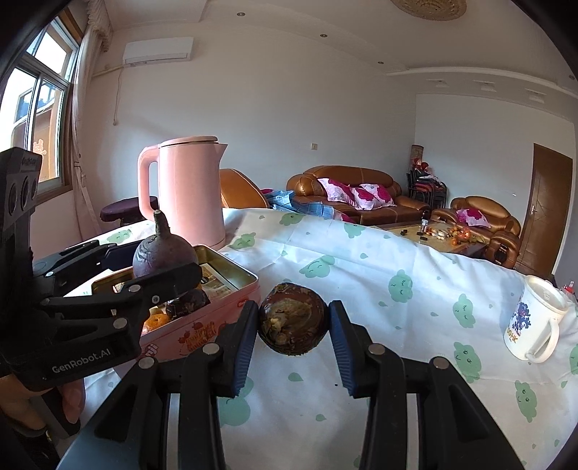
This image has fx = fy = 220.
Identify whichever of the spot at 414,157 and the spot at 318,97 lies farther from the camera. the spot at 414,157
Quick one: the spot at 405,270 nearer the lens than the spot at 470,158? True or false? true
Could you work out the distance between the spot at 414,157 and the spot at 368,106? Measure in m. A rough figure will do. 1.6 metres
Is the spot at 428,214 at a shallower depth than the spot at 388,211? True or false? false
